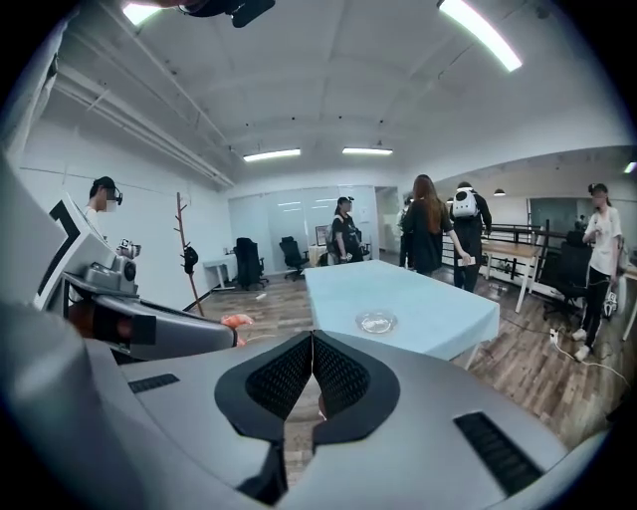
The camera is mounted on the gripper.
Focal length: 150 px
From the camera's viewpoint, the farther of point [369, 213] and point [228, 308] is point [369, 213].
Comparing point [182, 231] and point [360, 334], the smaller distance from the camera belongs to point [360, 334].
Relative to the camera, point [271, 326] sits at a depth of 5.6 ft.
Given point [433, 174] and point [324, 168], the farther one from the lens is point [324, 168].
